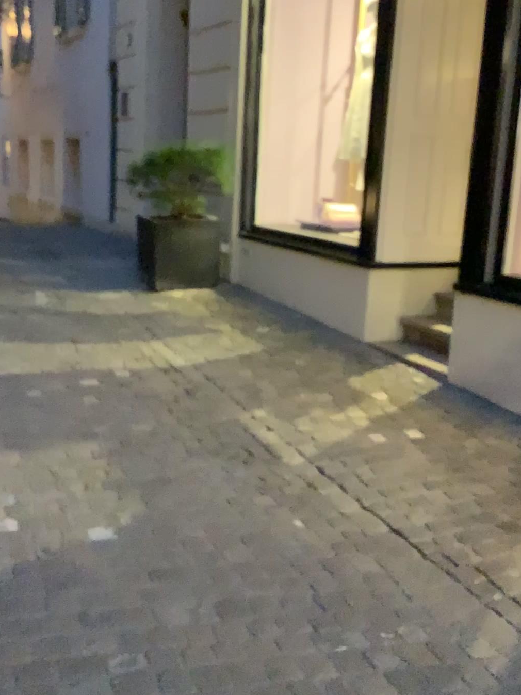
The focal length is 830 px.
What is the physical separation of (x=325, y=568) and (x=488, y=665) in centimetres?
61

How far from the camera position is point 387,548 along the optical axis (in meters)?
3.00

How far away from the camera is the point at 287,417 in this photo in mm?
4238

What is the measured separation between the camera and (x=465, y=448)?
155 inches

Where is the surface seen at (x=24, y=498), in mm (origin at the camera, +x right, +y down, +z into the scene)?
(-844, 539, 2956)

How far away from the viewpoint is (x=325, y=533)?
3057 mm

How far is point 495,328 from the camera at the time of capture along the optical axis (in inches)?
177

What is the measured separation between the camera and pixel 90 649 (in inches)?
85.7

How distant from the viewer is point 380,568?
286cm

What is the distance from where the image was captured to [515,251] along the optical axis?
189 inches

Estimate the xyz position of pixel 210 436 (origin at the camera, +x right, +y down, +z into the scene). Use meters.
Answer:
(-0.24, 0.42, 3.88)

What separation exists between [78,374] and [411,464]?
74.0 inches

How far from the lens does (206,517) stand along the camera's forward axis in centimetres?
304

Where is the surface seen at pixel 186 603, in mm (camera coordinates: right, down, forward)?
(-218, 752, 2469)
